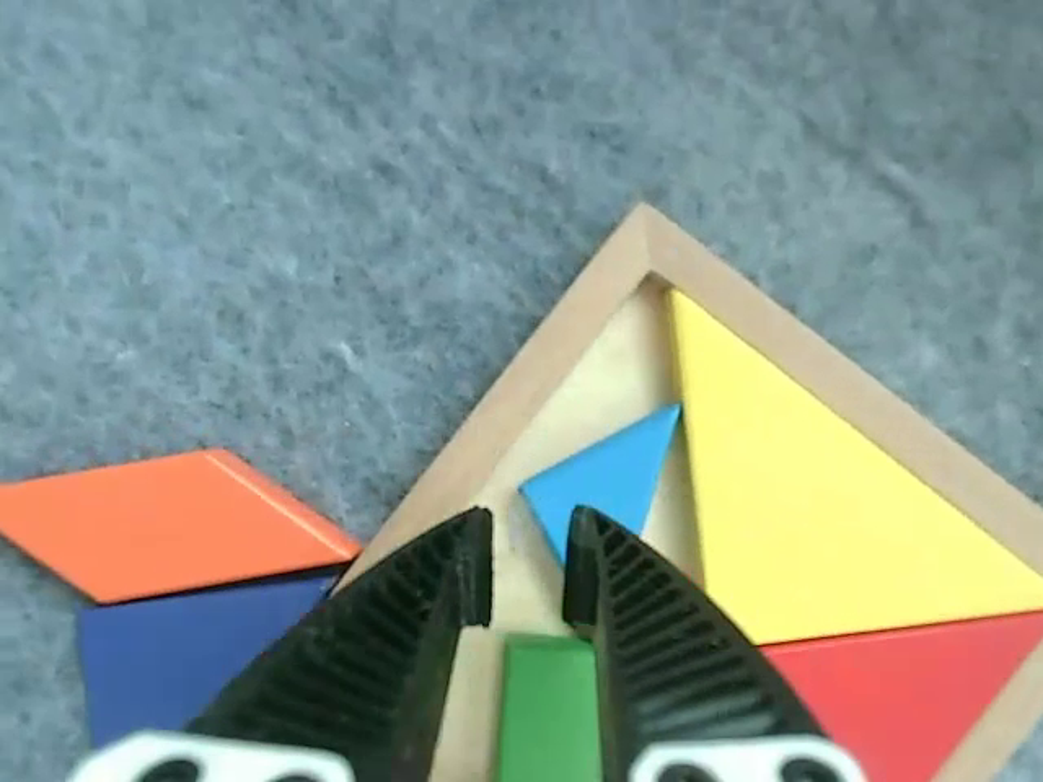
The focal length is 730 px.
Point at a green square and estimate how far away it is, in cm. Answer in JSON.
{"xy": [546, 702], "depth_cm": 13.7}
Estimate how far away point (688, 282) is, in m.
0.14
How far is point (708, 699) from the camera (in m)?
0.08
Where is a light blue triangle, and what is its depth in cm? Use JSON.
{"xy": [611, 473], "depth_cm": 13.9}
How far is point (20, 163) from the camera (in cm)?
14.5
